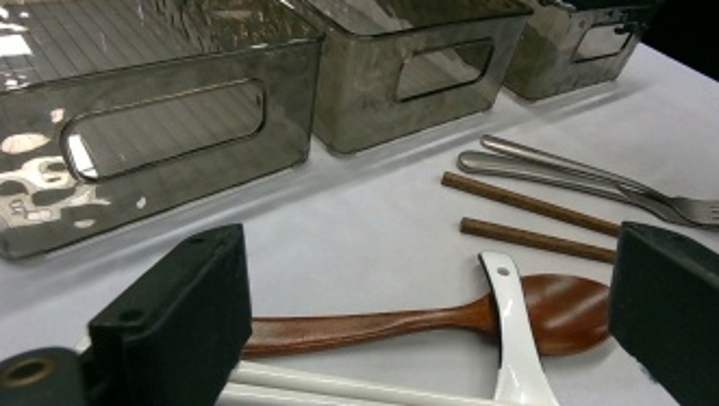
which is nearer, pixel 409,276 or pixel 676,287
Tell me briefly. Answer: Pretty sure it's pixel 676,287.
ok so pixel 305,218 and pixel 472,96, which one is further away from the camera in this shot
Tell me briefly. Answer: It's pixel 472,96.
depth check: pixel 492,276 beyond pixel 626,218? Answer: no
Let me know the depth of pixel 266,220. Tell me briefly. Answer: Its depth is about 23.9 centimetres.
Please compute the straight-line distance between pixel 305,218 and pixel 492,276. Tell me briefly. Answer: About 9.8 centimetres, straight-line.
